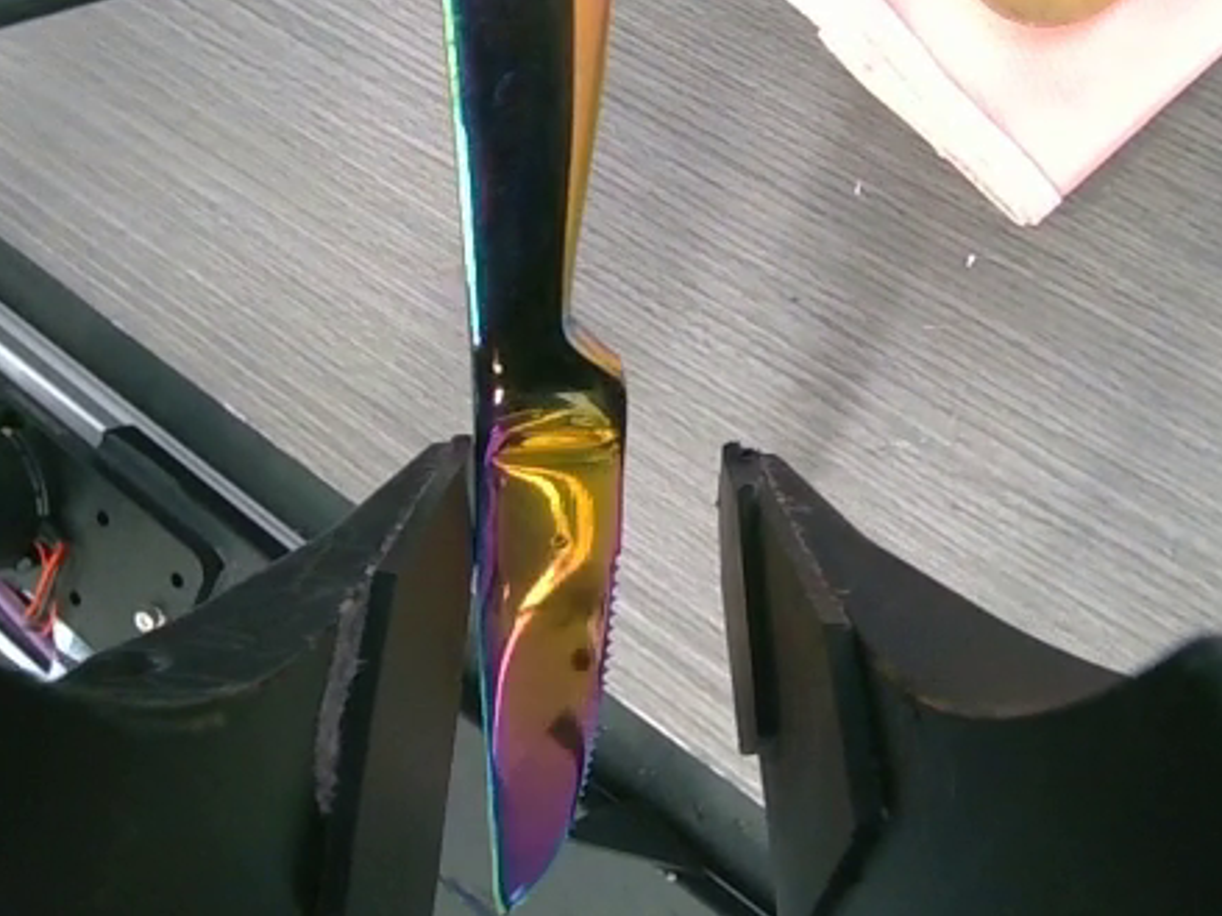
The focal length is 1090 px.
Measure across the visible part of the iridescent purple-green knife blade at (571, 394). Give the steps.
Actual size: about 1.8 cm
Opposite edges: (475, 396), (626, 393)
Apparent size = sqrt((626 - 475)^2 + (396 - 393)^2) = 151 px
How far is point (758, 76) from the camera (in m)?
0.29
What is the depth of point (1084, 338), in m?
0.27
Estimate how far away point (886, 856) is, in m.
0.06
